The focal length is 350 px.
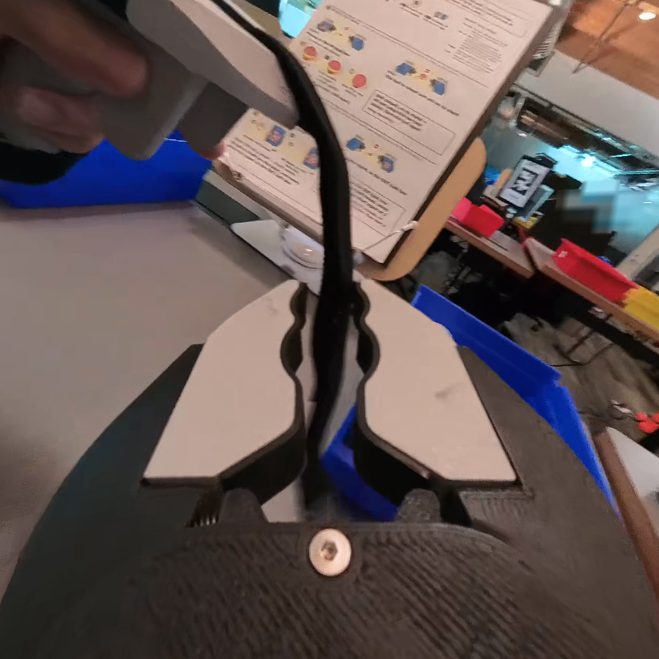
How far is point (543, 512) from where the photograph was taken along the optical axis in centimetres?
6.1

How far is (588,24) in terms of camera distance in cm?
456.8

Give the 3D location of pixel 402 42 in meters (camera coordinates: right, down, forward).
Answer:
(0.101, -0.401, 0.464)

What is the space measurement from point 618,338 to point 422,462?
195.6 cm

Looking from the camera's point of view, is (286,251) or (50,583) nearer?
(50,583)

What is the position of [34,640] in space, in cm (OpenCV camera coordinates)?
(-3.8, 3.9, 4.8)

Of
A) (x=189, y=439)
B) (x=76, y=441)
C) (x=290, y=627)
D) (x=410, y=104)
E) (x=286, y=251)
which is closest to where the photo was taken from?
(x=290, y=627)

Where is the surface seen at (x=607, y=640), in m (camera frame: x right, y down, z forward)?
(0.033, 0.037, 0.045)

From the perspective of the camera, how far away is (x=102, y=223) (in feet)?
1.411

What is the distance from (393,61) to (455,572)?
58.2 centimetres

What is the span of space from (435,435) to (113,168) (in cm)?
51.5

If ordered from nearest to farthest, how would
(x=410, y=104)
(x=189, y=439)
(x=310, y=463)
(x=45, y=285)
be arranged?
(x=189, y=439) → (x=310, y=463) → (x=45, y=285) → (x=410, y=104)

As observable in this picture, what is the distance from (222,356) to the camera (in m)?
0.091

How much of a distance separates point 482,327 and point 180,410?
18.20 inches

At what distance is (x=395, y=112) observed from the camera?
1.508ft

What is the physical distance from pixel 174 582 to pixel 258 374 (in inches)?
1.70

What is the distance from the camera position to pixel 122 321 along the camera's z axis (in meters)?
0.332

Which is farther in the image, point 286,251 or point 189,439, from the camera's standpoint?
point 286,251

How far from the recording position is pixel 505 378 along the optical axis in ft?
1.587

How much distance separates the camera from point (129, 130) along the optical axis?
12.3 centimetres

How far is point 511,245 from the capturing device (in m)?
1.904

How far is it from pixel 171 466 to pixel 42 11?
136 mm

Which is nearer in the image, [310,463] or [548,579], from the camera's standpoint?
[548,579]
